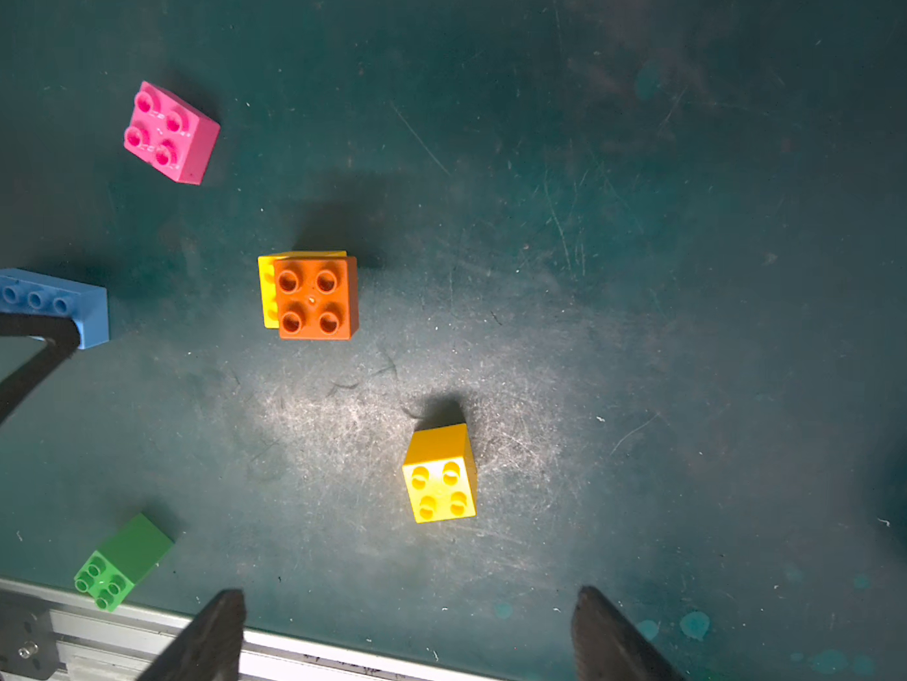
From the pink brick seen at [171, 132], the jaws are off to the right as seen in the photo.
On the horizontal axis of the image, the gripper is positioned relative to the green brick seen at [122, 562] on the right.
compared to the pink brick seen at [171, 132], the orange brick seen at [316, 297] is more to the right in this shot.
